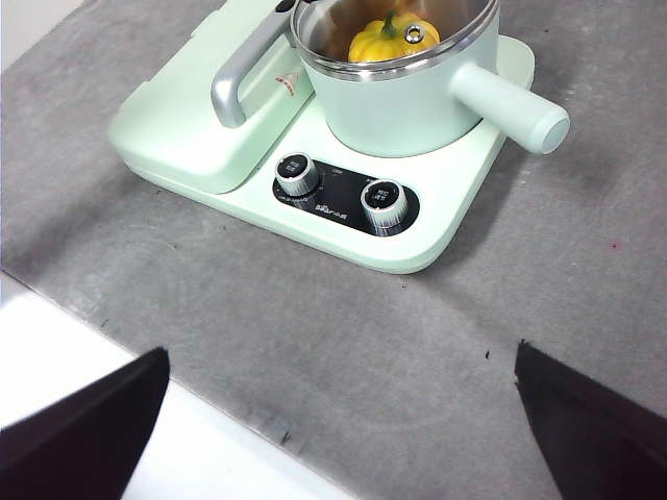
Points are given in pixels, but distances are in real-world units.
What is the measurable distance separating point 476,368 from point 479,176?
0.482 feet

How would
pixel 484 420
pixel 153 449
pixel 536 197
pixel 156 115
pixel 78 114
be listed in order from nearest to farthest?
pixel 484 420 → pixel 153 449 → pixel 536 197 → pixel 156 115 → pixel 78 114

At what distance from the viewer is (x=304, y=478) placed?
0.329 meters

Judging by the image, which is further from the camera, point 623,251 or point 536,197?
point 536,197

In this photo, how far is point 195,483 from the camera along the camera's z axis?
1.138ft

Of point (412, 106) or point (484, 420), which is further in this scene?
point (412, 106)

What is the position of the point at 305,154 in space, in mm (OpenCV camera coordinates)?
(-30, -79, 395)

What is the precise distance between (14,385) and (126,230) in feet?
0.584

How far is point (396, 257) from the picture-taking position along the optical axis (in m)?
0.343

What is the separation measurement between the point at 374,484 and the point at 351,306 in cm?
13.3

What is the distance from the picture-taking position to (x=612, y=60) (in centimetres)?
45.6

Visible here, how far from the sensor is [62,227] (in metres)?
0.535

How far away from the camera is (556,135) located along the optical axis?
296 millimetres

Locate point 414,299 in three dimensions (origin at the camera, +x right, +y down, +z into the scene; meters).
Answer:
(0.058, 0.041, 0.378)

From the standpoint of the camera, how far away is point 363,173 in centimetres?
39.3

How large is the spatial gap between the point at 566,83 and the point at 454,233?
216 mm

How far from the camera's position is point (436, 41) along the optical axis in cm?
38.5
